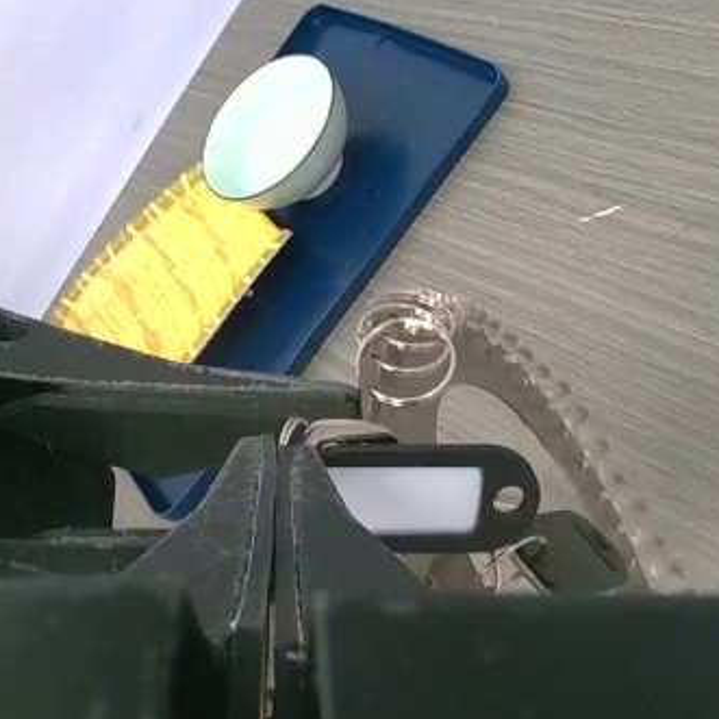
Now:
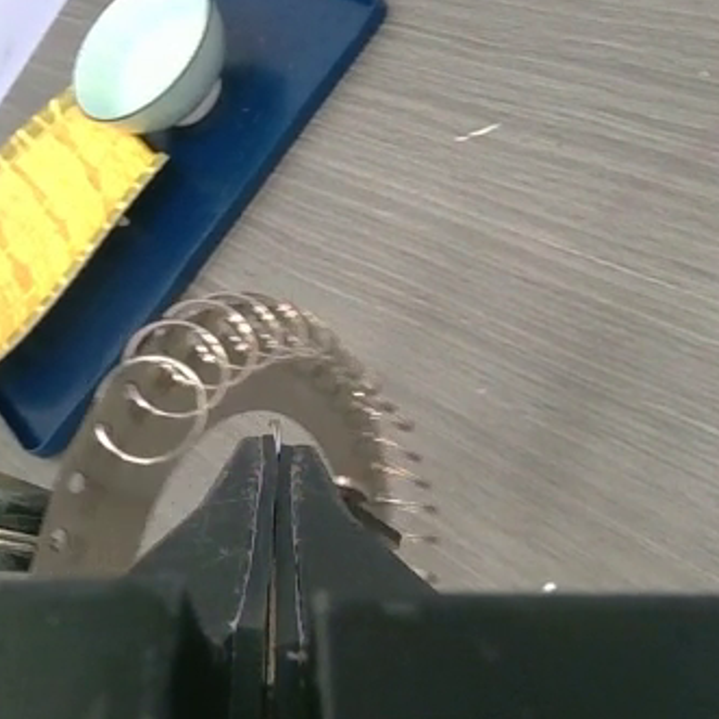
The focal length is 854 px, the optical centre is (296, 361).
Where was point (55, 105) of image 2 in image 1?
[184, 179]
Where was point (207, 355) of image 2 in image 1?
moved
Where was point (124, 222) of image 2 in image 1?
[251, 294]
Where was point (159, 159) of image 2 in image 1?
[284, 235]
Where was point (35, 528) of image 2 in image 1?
moved
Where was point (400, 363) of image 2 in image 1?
[523, 445]
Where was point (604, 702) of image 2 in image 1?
on the gripper
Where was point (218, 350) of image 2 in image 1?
moved
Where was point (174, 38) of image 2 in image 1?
[299, 120]
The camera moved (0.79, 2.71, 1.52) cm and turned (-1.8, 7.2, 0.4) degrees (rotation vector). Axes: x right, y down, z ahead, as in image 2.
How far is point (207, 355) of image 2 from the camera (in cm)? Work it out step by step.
Same point in image 1: it moved, so can't triangulate
Depth by eye: about 18.5 cm
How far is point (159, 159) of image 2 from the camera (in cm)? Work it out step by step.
Same point in image 1: (284, 235)
Lens distortion: small
Corrected for the turn = (284, 235) rotated by (1.8, -7.2, -0.4) degrees = (175, 207)
Parallax in y = 207 - 159 = 48 px
Pixels from centre = 207 - 361 = -154 px
Depth = (focal length * move down - pixels from centre * move ahead) / parallax = (854 * 2.71 - (-154) * 1.52) / 48 = (2314.34 - (-234.08)) / 48 = 2548.42 / 48 = 53.1 cm
